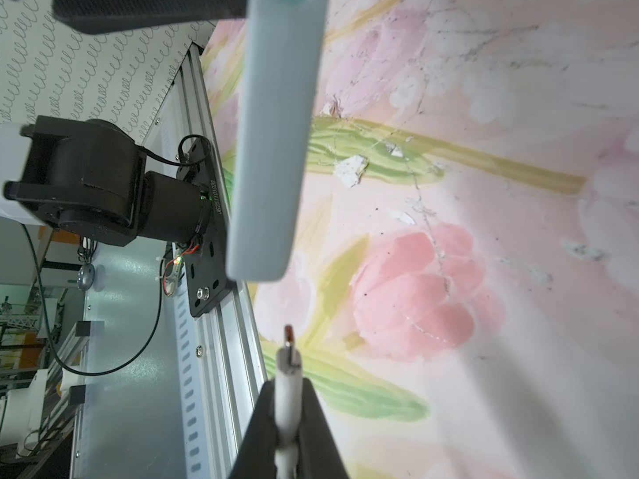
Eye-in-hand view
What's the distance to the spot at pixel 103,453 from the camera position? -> 400 mm.
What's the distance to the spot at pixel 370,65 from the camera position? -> 199 mm.
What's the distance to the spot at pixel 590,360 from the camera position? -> 115 mm.
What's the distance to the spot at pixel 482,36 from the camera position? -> 156 mm.
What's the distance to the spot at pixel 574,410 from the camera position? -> 116 mm.
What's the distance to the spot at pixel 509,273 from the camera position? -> 134 mm.
